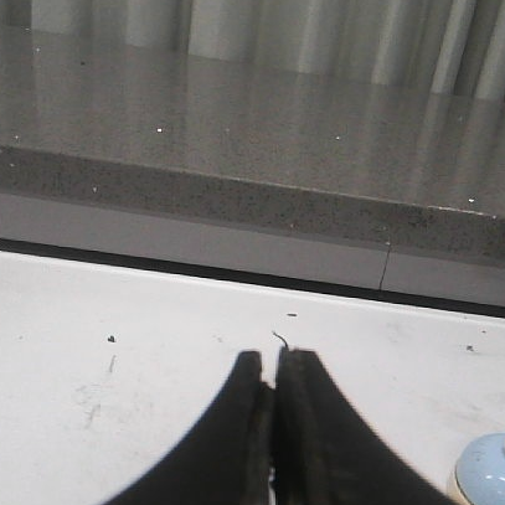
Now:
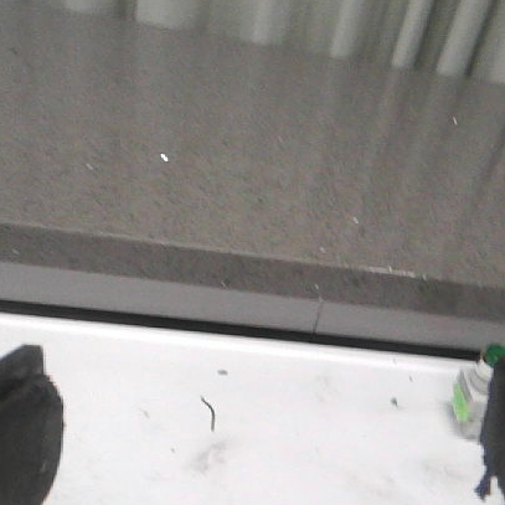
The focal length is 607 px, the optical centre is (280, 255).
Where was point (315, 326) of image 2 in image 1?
[381, 282]
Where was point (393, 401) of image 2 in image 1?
[469, 347]
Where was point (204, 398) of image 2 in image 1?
[275, 333]
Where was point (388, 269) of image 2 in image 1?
[457, 209]
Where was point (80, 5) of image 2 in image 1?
[137, 42]
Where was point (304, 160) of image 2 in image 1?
[361, 139]
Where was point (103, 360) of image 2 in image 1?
[173, 298]
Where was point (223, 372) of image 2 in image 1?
[293, 315]
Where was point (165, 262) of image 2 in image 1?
[236, 201]
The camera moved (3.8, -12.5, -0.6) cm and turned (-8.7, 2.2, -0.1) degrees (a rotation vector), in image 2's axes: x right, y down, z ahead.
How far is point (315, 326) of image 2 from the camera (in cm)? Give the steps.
In image 1: (381, 282)
Lens distortion: small
Without the rotation = (381, 282) rotated by (8.7, -2.2, 0.1) degrees = (358, 190)
Shift in y = 190 - 326 = -136 px
Pixels from centre = 190 - 255 = -65 px
Depth = (focal length * move down - pixels from centre * move ahead) / shift = (607 * (-12.5) - (-65) * (-0.6)) / (-136) = (-7587.5 - 39) / (-136) = -7626.5 / (-136) = 56.1 cm
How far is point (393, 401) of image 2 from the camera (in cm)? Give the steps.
In image 1: (469, 347)
Lens distortion: small
Without the rotation = (469, 347) rotated by (8.7, -2.2, 0.1) degrees = (442, 254)
Shift in y = 254 - 401 = -147 px
Pixels from centre = 254 - 255 = -1 px
Depth = (focal length * move down - pixels from centre * move ahead) / shift = (607 * (-12.5) - (-1) * (-0.6)) / (-147) = (-7587.5 - 0.6) / (-147) = -7588.1 / (-147) = 51.6 cm
